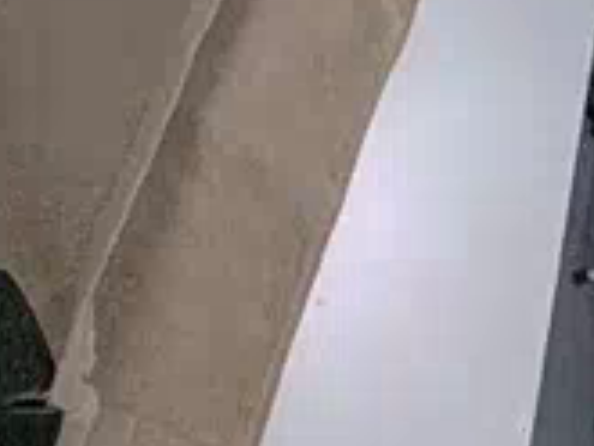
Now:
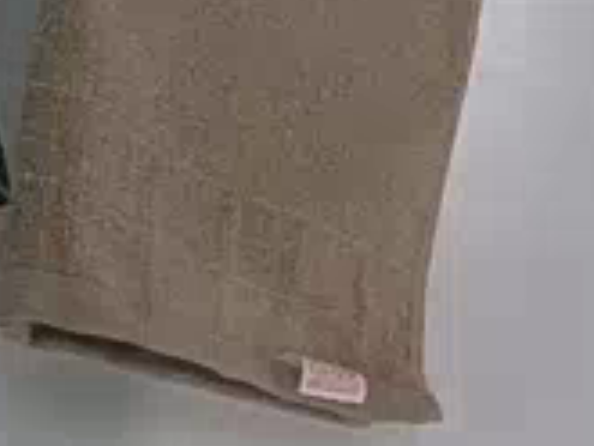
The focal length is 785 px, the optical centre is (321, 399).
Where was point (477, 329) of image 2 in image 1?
out of view
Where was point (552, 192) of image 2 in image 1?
[411, 361]
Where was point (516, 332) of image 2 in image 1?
out of view
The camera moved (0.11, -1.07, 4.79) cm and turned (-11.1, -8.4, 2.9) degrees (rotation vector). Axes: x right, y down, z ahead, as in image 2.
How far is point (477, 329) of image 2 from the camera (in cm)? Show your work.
Match in image 1: out of view, so can't triangulate
Depth ≈ 34.6 cm
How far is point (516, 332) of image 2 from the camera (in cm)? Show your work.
Match in image 1: out of view, so can't triangulate
Depth ≈ 35.9 cm
